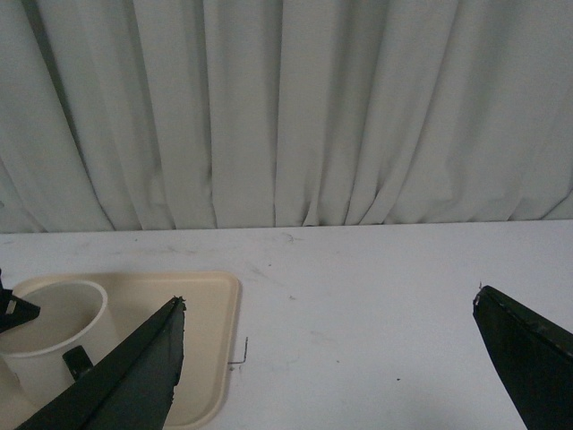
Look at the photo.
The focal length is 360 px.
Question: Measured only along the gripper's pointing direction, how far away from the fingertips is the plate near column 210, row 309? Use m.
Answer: The plate near column 210, row 309 is 0.257 meters ahead.

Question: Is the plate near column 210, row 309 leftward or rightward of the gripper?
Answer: For the plate near column 210, row 309, it's left.

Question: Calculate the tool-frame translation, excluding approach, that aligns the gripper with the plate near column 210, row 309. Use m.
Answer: Shift 0.105 meters to the left and 0.255 meters down.

